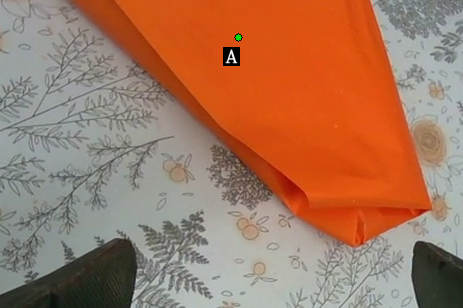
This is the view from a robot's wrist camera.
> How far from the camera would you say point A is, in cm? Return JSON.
{"answer_cm": 29.9}
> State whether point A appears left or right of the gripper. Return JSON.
{"answer": "left"}
